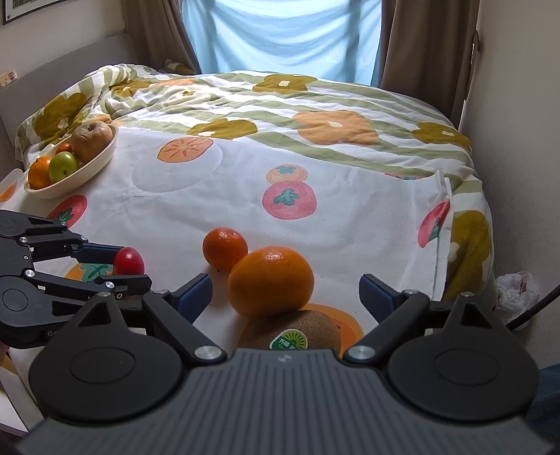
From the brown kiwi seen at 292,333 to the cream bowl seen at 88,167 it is thirty-four centimetres.
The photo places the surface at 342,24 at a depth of one hundred seventeen centimetres.
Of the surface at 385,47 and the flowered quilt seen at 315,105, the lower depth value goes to the flowered quilt seen at 315,105.
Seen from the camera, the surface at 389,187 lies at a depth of twenty-nine centimetres.
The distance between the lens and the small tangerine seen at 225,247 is twenty centimetres.
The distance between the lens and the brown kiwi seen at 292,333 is fourteen centimetres.
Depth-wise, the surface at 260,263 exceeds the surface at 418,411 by twelve centimetres.
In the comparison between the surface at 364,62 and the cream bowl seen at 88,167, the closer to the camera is the cream bowl seen at 88,167.
